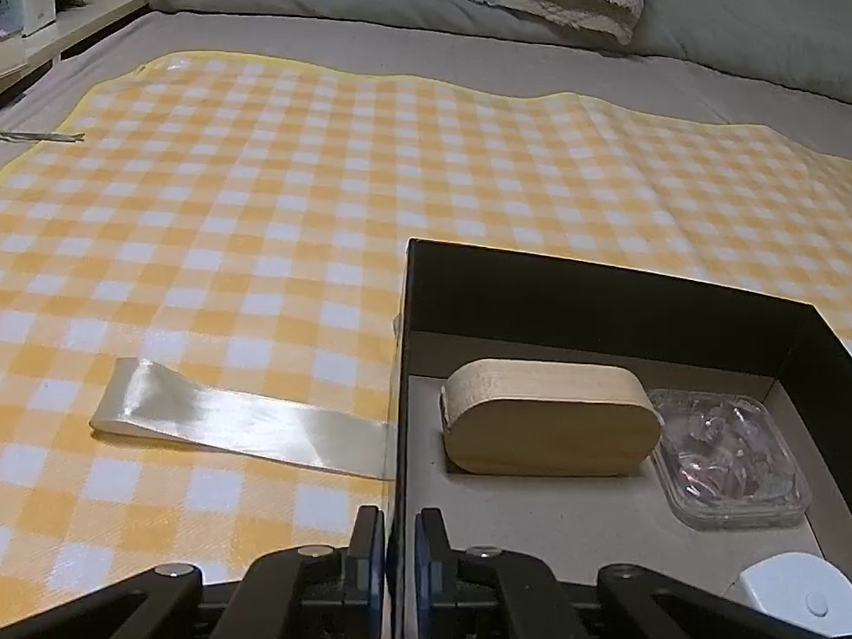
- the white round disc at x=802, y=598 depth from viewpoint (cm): 18.6
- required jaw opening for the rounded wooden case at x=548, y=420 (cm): 4.4
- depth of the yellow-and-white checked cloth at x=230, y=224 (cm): 35.9
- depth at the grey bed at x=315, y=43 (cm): 69.3
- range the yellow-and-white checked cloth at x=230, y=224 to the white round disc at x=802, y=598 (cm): 33.9
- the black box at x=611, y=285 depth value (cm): 25.2
